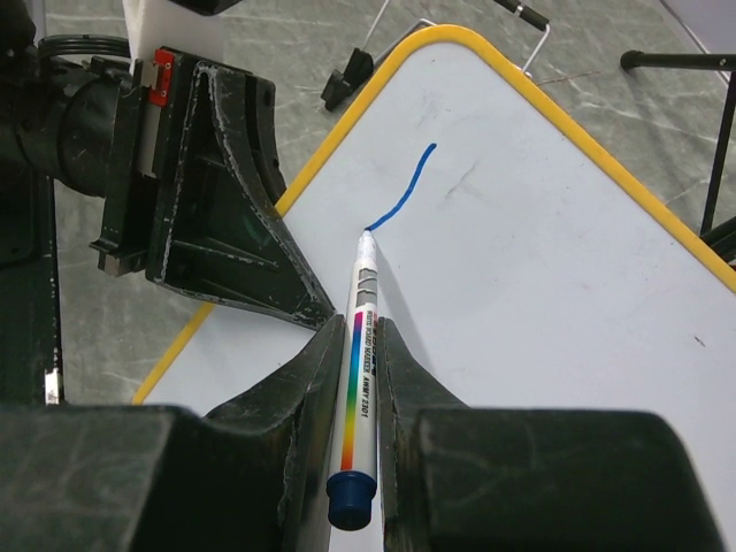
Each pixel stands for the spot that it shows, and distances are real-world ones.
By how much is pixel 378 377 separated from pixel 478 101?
12.7cm

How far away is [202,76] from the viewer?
17.7cm

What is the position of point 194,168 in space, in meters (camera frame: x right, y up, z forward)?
(-0.077, 0.045, 0.192)

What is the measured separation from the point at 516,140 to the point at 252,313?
15.3 cm

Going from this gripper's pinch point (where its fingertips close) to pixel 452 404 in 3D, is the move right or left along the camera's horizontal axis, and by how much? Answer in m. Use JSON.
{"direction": "right", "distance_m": 0.019}

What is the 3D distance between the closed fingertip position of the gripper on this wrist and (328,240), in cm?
7.5

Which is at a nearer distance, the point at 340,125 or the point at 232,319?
the point at 340,125

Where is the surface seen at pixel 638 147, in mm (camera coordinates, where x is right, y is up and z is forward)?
(273, 131, 467)

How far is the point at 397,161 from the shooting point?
0.648ft

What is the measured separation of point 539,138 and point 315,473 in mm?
154

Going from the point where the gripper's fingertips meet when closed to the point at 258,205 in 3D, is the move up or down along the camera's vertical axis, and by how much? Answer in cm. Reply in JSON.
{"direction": "up", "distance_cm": 4.8}

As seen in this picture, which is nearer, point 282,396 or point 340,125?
point 282,396

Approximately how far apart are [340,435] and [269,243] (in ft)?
0.40

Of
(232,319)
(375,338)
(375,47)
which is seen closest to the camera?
(375,338)

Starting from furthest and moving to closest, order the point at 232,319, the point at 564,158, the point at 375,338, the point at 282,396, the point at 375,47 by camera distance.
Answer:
the point at 375,47
the point at 232,319
the point at 564,158
the point at 375,338
the point at 282,396

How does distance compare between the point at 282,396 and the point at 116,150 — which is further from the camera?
the point at 116,150

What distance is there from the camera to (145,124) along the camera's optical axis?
18.0cm

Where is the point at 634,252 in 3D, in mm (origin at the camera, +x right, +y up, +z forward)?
(106, 9, 184)

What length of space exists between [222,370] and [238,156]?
12.2 cm

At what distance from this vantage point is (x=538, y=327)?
0.663 feet

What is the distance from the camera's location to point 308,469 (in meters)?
0.08

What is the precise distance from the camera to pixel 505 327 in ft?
0.68

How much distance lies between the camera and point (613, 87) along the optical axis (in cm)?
49.7

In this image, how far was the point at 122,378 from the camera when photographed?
35.9cm

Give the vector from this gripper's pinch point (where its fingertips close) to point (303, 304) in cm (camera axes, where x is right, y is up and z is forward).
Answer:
(-2.9, 0.4, 6.1)

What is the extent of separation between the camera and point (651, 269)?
0.604 ft

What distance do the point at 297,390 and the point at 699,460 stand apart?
20.1 centimetres
